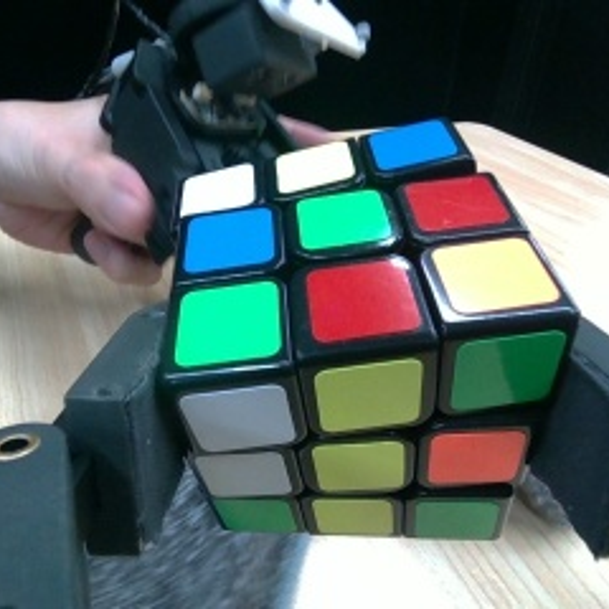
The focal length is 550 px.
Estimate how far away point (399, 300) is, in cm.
7.7
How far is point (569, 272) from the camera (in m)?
0.382
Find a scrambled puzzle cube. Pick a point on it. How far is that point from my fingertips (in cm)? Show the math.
Where the fingertips would meet: pixel (349, 336), depth ≈ 11.2 cm
Scrambled puzzle cube: pixel (371, 328), depth ≈ 7.4 cm
Ahead = object depth - fingertip depth = 7.4 - 11.2 = -3.8 cm
Right of the fingertips ≈ 0.0 cm
Down from the fingertips ≈ -0.3 cm
Distance = √(ahead² + right² + down²) = √((-3.8)² + 0.0² + (-0.3)²) = 3.8 cm
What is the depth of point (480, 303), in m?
0.074
